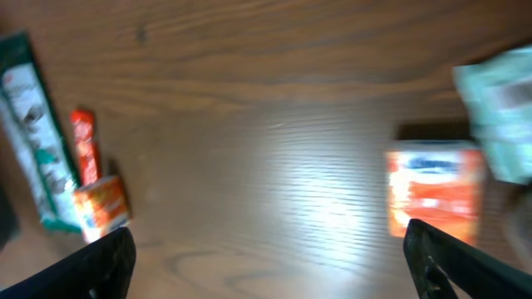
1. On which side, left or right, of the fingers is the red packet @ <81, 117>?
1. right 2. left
2
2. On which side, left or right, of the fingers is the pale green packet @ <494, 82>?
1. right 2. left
1
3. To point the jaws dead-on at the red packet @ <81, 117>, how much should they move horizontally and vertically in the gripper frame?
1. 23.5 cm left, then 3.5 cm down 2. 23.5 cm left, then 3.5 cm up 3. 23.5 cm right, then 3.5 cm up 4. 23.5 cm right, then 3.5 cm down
1
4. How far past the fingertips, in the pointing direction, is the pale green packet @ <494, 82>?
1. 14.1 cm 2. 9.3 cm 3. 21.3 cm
2
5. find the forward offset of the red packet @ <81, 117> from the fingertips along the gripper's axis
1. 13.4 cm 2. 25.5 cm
2
